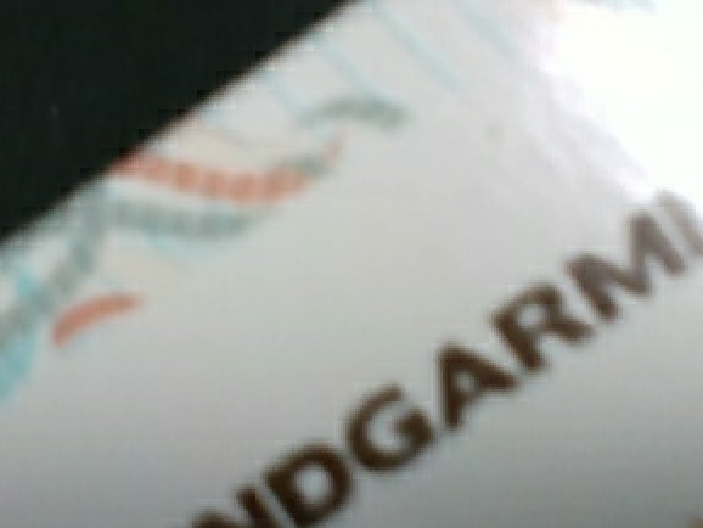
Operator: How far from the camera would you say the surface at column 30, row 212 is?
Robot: ~162mm
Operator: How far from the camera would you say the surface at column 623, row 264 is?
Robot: ~71mm
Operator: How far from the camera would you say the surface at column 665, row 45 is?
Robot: ~72mm
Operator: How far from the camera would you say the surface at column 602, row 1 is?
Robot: ~72mm
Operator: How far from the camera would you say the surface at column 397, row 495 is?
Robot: ~69mm
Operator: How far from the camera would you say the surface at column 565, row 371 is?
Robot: ~70mm
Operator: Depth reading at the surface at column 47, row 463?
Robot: ~68mm
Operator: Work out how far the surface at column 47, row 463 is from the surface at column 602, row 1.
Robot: ~34mm
